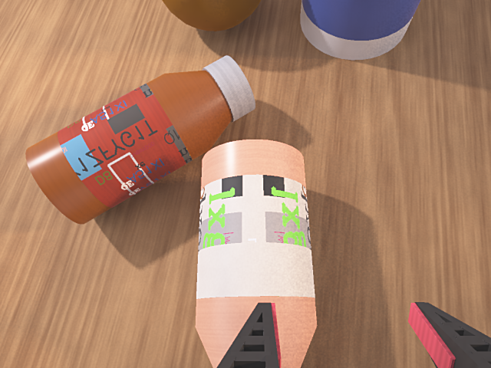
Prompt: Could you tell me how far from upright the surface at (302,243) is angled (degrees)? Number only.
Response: 34

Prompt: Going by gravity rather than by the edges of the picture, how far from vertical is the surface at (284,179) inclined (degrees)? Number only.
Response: 56

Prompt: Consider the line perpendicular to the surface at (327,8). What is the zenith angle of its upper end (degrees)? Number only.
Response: 90

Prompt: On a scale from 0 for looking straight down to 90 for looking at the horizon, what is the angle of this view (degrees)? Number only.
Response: 22

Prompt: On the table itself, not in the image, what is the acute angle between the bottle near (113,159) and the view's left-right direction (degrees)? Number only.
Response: 32

